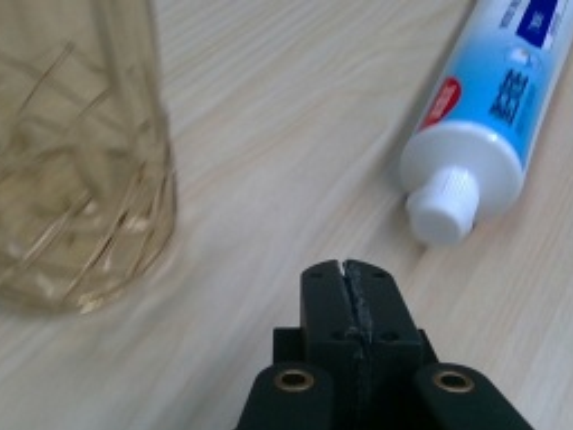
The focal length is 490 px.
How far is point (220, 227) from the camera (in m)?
0.161
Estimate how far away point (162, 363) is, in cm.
13.5
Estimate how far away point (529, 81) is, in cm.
16.7
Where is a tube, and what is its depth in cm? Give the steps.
Position in the image: (466, 153)
Endpoints: (434, 93), (537, 132)
Apparent span = sqrt((537 - 434)**2 + (132 - 93)**2) = 110 px
Physical span ~ 3.6 cm
Depth = focal length * physical span / apparent span = 490 * 3.6 / 110 = 16.0 cm
